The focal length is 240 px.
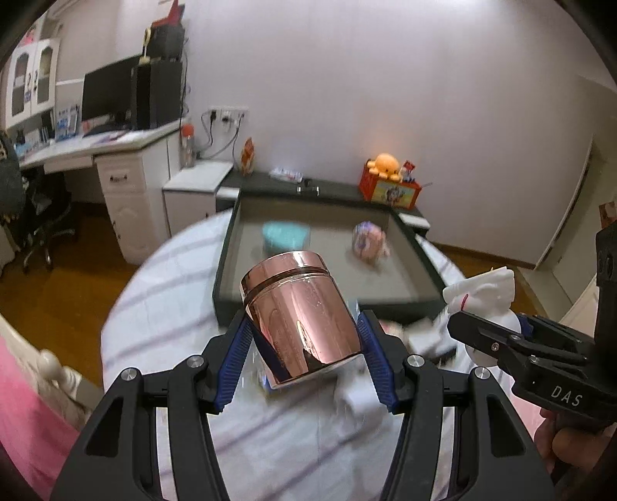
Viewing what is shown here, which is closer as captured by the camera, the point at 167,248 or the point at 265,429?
the point at 265,429

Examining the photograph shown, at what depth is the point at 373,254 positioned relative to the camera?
13.92 inches

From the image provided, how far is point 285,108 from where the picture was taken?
3.781 feet

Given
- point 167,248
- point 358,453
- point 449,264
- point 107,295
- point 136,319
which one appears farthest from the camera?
point 107,295

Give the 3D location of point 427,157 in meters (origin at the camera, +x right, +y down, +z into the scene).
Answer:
(0.826, -0.632, 1.316)

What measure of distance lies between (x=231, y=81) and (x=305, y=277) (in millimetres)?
1392

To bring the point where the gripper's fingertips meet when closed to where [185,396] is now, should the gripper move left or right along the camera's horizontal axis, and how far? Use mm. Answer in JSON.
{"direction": "left", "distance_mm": 36}

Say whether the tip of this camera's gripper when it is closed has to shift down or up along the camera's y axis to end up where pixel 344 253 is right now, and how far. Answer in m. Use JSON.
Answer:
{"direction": "up", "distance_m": 0.036}

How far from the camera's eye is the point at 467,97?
100.3 centimetres

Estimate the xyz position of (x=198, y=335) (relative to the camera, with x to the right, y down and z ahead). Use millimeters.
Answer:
(-110, 87, 223)

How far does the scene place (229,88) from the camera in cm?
105.4

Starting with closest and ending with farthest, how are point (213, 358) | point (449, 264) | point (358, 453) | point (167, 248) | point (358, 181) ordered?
point (213, 358)
point (358, 453)
point (167, 248)
point (449, 264)
point (358, 181)

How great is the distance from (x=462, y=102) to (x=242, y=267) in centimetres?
166.2

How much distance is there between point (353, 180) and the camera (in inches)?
56.66

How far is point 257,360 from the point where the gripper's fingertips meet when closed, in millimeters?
120

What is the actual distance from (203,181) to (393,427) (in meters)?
1.247

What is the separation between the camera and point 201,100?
1.081 metres

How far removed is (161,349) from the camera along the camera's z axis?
0.653ft

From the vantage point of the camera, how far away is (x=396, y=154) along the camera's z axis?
4.330 ft

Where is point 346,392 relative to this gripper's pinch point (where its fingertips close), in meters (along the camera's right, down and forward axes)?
(0.039, 0.086, 0.048)

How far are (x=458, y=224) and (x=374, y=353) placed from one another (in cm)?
200.4

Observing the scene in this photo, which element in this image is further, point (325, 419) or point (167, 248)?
point (167, 248)

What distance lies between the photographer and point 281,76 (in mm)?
1027

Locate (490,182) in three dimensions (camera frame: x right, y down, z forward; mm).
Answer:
(1486, -563, 1373)

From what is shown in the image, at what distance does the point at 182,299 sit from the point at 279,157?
125.6 centimetres

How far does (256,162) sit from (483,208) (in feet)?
5.914

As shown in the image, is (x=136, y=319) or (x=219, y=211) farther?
(x=219, y=211)
